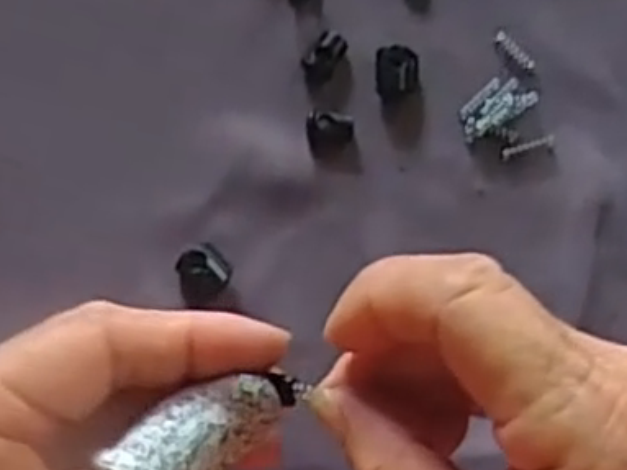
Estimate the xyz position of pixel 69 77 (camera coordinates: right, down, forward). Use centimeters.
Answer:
(-7.1, -4.6, 32.8)

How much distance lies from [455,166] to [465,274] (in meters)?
0.118

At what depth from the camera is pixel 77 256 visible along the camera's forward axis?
12.70 inches

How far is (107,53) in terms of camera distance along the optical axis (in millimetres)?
331

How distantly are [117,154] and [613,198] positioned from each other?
0.149 m

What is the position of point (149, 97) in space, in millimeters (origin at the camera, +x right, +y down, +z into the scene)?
(-48, -40, 330)

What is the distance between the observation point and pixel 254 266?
0.325 metres

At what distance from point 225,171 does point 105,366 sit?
0.100 metres

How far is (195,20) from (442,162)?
0.280ft

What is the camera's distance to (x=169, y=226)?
0.325 m

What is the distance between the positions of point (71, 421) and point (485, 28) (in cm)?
17.9

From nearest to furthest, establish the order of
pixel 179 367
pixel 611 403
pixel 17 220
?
pixel 611 403, pixel 179 367, pixel 17 220

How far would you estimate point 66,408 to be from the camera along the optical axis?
0.239 meters

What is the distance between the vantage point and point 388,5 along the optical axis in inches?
13.47

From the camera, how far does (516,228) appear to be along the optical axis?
33.0cm

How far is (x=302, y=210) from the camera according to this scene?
1.080 feet

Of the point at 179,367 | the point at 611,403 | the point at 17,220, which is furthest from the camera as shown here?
the point at 17,220

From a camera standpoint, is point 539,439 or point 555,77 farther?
point 555,77

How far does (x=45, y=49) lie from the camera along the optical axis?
32.8 cm

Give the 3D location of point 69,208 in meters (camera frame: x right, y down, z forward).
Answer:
(-0.071, -0.008, 0.323)

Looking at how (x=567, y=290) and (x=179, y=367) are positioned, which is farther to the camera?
(x=567, y=290)

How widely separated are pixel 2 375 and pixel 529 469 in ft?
0.357

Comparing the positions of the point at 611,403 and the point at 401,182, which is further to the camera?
the point at 401,182
